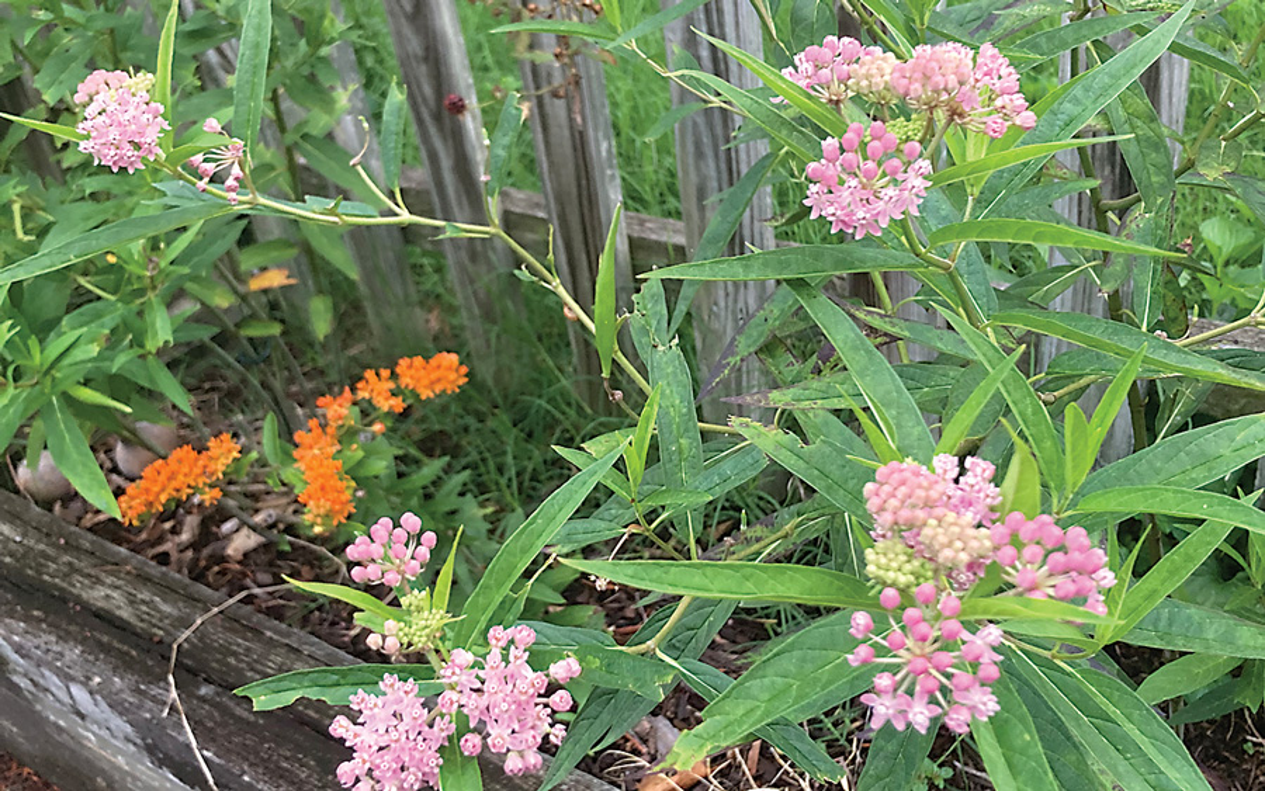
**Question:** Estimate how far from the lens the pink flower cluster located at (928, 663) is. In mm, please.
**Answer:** ~484 mm

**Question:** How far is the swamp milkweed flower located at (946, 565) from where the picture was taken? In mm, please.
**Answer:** ~490 mm

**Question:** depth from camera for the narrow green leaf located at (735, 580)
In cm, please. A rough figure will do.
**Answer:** ~51 cm

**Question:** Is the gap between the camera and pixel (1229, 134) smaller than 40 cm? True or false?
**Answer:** False

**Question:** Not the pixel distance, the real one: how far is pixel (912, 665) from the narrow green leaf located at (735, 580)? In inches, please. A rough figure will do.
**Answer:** ~3 in

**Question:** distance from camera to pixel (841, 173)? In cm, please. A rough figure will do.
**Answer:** ~55 cm

